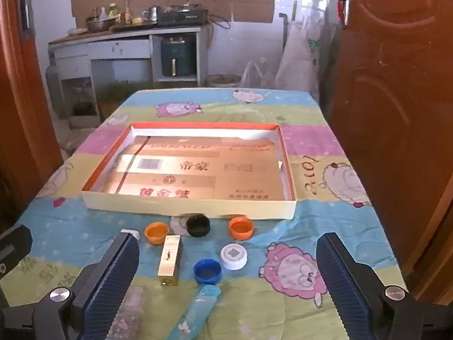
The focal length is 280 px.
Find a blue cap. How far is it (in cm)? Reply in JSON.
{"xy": [208, 271], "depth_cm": 29.1}
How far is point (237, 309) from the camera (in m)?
0.255
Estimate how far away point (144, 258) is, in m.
0.310
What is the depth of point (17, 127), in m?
0.357
